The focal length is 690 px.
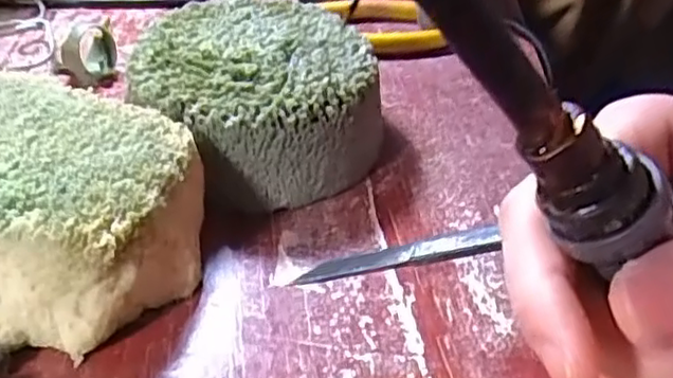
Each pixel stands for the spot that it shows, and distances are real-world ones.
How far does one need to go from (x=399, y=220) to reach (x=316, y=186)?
0.035 m

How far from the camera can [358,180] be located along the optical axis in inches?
11.49

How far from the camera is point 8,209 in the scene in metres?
0.207

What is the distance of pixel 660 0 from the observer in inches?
27.03

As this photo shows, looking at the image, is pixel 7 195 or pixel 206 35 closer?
pixel 7 195

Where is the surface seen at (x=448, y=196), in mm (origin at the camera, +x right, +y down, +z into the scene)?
(45, 3, 289)

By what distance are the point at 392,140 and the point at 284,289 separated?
0.103 metres

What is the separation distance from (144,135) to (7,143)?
4.7 cm

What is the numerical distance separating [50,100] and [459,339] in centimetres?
17.0

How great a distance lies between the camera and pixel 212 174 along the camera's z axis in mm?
261

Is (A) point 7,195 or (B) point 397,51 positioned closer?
(A) point 7,195

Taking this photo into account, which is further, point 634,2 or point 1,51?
point 634,2

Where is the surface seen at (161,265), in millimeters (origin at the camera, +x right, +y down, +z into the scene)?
(-59, 25, 226)

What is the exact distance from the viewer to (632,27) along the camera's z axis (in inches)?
27.47

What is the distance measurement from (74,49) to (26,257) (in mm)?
154

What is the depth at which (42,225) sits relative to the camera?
0.203m

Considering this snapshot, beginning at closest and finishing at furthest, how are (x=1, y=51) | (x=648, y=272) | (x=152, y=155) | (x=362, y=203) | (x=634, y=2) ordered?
(x=648, y=272) → (x=152, y=155) → (x=362, y=203) → (x=1, y=51) → (x=634, y=2)

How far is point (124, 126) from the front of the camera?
0.242 meters

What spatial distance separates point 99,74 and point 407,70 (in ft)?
0.514

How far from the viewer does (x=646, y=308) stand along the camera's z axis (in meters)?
0.132

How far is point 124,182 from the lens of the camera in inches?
8.66

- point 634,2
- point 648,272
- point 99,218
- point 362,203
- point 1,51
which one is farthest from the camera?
point 634,2

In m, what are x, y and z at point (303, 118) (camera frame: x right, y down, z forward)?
(-0.013, -0.026, 0.258)
